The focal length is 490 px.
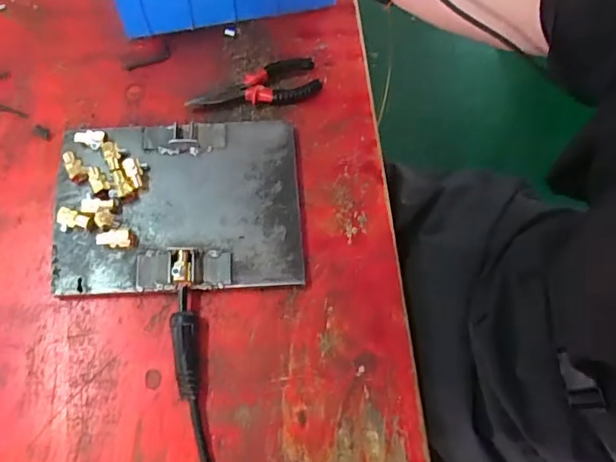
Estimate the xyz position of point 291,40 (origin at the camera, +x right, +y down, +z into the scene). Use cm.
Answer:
(-2.2, -24.6, 62.8)

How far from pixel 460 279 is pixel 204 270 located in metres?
0.268

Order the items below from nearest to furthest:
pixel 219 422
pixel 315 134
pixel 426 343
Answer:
pixel 219 422
pixel 426 343
pixel 315 134

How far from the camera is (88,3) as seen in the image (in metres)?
0.615

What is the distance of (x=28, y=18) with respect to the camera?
2.001 ft

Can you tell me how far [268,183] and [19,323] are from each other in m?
0.291

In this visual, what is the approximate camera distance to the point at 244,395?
0.463 meters

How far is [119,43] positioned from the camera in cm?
60.5

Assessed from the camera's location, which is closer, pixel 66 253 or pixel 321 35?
pixel 66 253

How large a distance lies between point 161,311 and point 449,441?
0.313 meters

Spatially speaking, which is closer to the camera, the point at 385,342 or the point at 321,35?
the point at 385,342

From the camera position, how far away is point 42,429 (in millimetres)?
440

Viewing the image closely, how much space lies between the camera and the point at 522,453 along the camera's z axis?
1.463ft

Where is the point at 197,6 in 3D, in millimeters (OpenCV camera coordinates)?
(-133, -270, 577)

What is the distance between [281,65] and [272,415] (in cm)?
39.8

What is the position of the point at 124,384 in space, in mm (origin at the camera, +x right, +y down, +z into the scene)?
(-176, 148, 457)

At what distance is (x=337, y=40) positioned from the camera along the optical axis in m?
0.624

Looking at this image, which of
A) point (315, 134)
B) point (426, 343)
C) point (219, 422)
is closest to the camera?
point (219, 422)

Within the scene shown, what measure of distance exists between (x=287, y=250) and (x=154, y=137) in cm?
19.8

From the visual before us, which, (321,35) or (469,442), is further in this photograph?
(321,35)

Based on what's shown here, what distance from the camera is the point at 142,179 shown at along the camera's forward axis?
20.35 inches

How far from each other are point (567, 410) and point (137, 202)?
44.5 cm

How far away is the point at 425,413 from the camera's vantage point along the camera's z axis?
50.0 centimetres
